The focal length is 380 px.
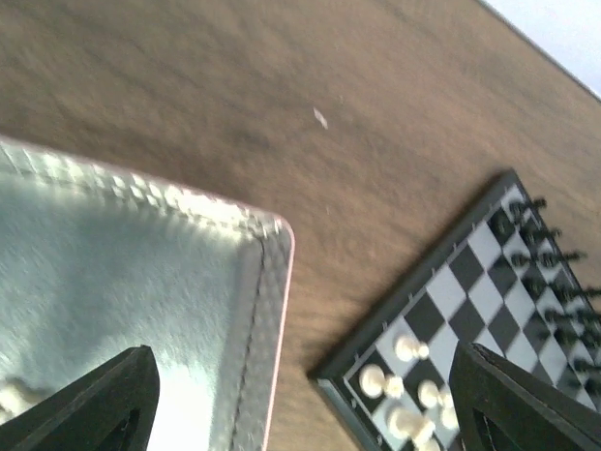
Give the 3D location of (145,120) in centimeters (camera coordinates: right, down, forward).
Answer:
(-9.4, -6.4, 23.0)

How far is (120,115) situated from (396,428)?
261 mm

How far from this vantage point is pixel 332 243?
27.5cm

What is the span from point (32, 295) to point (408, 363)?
0.233 metres

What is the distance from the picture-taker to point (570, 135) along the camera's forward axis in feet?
1.516

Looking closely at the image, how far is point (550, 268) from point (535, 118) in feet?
0.600

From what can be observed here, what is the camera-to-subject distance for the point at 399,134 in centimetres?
32.7

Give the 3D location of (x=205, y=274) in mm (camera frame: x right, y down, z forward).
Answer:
(-57, 29, 228)

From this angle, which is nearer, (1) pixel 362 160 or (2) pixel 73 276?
(2) pixel 73 276

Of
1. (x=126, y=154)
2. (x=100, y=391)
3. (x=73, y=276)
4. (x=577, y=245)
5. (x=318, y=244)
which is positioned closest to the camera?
(x=100, y=391)

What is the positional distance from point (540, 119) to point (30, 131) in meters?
0.491

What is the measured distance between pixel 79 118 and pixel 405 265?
24.5 centimetres

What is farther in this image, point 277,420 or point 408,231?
point 408,231

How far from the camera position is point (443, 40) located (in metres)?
0.381

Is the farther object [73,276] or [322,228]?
[322,228]

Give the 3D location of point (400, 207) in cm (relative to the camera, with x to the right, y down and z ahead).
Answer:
(8.2, -1.5, 31.1)

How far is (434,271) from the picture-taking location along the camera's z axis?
293mm

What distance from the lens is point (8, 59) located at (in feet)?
0.666

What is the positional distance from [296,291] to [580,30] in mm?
495

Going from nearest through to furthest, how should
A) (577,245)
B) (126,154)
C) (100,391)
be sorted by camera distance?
(100,391), (126,154), (577,245)

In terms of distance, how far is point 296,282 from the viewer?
256mm

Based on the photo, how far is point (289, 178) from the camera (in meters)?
0.269

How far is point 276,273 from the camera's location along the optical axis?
0.220 m
